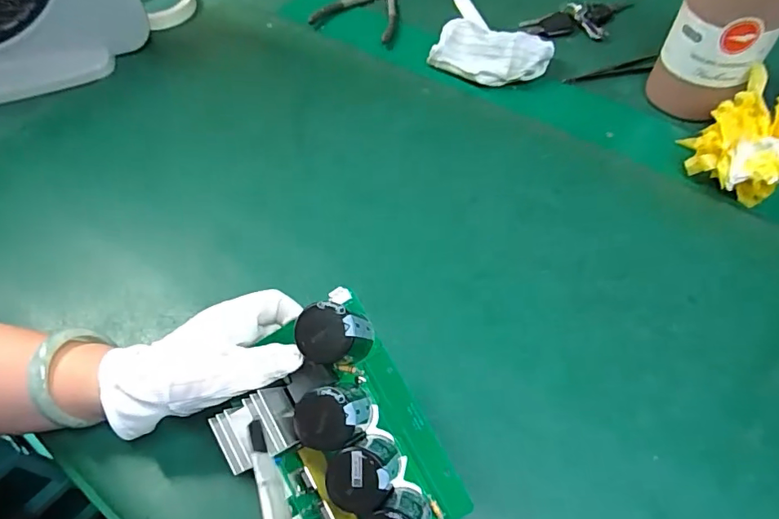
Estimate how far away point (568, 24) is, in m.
0.59
